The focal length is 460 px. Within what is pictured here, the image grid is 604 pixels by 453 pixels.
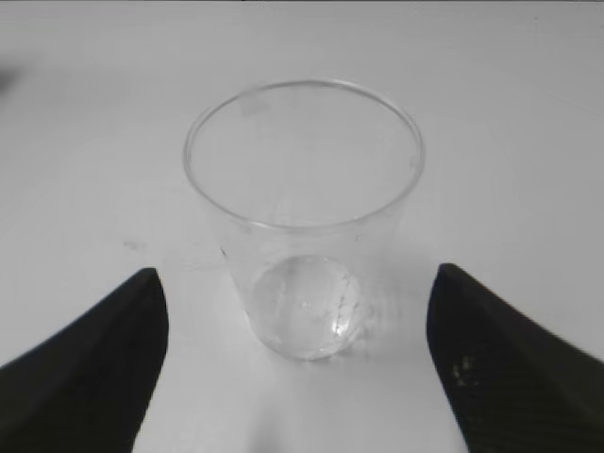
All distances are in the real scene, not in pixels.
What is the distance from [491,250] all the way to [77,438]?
7.70 inches

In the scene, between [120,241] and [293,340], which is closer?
[293,340]

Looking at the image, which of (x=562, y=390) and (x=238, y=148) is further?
(x=238, y=148)

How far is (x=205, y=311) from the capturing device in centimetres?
20.1

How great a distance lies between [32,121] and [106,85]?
5.5 cm

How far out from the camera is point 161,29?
0.386 m

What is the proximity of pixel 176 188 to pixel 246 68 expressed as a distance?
0.428 feet

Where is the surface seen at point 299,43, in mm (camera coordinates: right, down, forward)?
(-4, -131, 368)

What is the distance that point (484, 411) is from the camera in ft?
0.301

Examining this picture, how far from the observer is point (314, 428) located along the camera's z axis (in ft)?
0.552

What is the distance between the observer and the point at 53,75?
336 mm

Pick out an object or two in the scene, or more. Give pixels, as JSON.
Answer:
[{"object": "transparent cup", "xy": [304, 215]}]

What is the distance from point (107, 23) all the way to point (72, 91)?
0.340ft

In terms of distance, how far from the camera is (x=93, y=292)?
0.209 metres

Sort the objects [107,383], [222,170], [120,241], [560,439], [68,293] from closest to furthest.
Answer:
[560,439] < [107,383] < [222,170] < [68,293] < [120,241]

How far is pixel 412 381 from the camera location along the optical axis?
18.0cm

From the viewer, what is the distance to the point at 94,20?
0.398 metres

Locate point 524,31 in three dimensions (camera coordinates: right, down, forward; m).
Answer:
(0.179, -0.145, 0.380)
